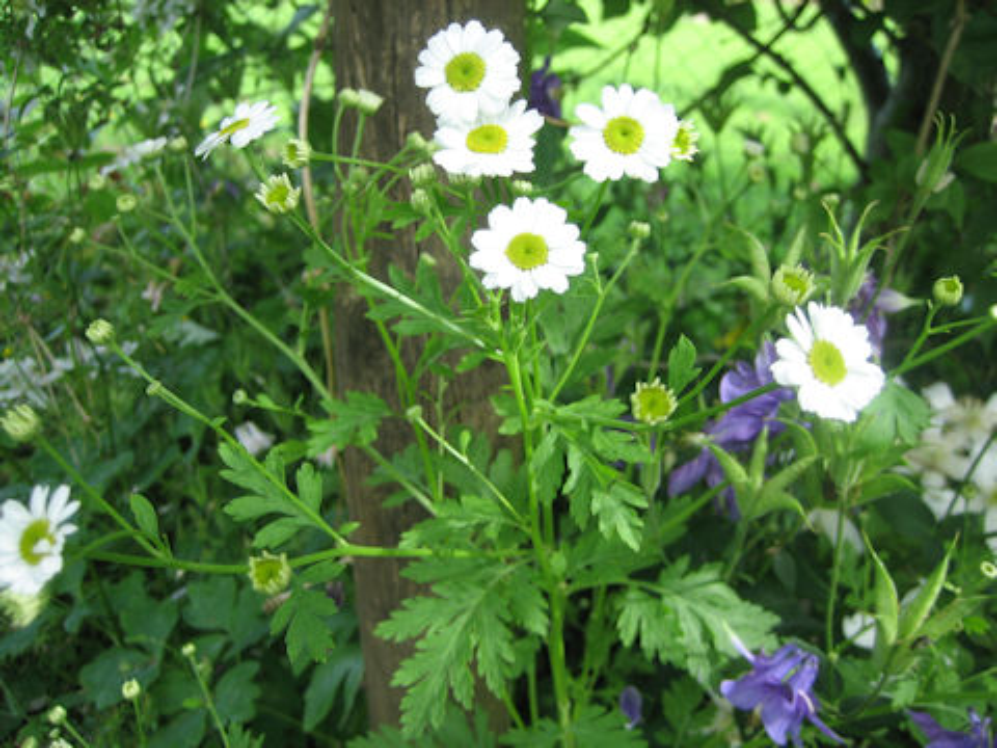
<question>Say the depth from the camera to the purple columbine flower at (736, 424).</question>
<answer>approximately 30.3 cm</answer>
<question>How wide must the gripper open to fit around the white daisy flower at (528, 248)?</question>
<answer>approximately 2.0 cm</answer>
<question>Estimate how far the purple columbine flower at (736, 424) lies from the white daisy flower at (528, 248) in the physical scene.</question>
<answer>approximately 9.4 cm</answer>
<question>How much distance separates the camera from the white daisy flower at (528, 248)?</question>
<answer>approximately 23.1 cm</answer>
